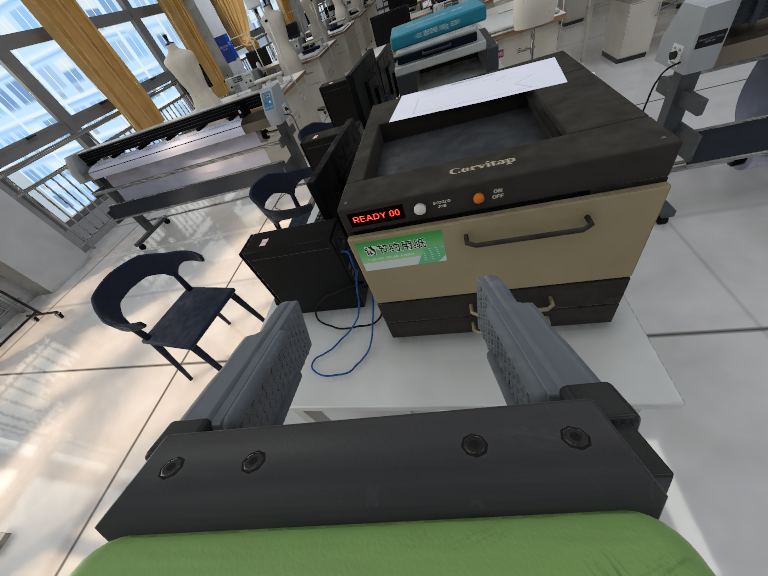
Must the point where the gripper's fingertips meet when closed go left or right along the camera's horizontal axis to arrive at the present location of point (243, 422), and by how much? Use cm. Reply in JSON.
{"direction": "left", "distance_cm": 4.6}

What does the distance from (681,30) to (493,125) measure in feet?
4.75

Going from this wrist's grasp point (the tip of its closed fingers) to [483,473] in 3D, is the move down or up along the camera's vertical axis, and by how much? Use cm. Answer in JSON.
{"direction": "down", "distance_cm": 1.9}

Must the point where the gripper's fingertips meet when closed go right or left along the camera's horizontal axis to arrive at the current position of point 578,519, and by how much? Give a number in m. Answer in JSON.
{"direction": "right", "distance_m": 0.026}

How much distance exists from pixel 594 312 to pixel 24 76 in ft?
21.09

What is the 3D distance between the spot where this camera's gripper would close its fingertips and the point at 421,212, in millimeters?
428

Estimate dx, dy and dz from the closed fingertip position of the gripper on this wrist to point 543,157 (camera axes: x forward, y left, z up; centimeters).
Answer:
(34.5, -26.2, 22.9)

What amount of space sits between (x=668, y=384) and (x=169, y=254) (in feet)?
7.11

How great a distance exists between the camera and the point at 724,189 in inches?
72.01

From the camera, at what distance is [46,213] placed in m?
3.80

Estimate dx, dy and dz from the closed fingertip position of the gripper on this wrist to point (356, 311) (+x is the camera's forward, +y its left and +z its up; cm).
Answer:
(82.4, 9.2, -6.4)

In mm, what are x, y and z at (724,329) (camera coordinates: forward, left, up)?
(1323, -1501, -183)

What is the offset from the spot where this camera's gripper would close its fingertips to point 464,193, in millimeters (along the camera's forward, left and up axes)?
(368, -137, 177)

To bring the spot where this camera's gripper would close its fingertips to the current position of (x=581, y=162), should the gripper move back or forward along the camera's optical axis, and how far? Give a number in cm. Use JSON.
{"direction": "forward", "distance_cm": 31.1}

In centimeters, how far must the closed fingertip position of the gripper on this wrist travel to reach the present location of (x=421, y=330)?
67.7

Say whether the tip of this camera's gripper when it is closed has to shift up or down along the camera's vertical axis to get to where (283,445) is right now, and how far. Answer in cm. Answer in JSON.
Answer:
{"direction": "down", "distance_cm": 2.0}

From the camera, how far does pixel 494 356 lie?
124 mm

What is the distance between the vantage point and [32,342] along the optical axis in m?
2.92

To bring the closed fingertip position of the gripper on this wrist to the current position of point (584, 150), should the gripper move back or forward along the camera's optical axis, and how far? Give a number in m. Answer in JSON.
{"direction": "forward", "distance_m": 0.326}

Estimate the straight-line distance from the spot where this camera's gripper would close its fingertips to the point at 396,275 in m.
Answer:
0.51
